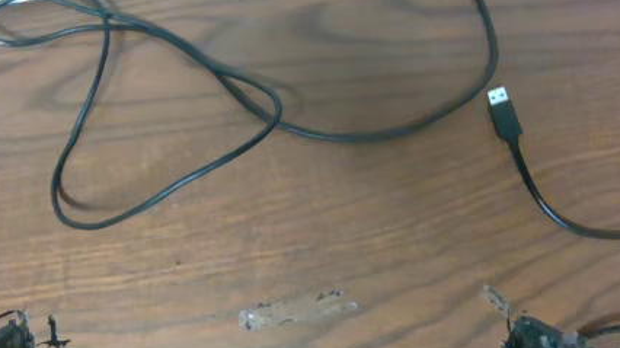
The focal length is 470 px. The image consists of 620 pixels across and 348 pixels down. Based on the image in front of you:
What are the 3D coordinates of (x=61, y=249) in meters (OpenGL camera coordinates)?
(-0.189, -0.057, -0.338)

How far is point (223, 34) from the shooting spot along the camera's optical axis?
0.394 meters

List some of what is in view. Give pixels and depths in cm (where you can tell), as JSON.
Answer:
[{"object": "plug", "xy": [505, 111], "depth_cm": 36.1}, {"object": "black cable", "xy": [277, 118]}]

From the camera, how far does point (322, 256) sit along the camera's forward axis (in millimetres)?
336

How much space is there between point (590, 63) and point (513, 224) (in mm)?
142

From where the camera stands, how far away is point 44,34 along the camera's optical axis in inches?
15.65

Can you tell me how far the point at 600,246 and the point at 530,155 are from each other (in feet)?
0.249

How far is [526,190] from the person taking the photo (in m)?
0.351

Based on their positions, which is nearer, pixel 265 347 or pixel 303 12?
pixel 265 347

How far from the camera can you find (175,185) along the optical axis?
352mm

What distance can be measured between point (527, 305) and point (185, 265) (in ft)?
0.772

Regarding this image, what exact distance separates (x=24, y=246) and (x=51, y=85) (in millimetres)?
139

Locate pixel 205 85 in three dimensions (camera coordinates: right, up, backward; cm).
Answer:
(-8.5, 7.2, -38.0)

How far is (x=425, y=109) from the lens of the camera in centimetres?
37.1

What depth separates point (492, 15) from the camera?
395 millimetres

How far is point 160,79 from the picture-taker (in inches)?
15.04

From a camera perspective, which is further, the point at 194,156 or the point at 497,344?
the point at 194,156

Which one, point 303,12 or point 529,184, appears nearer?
point 529,184
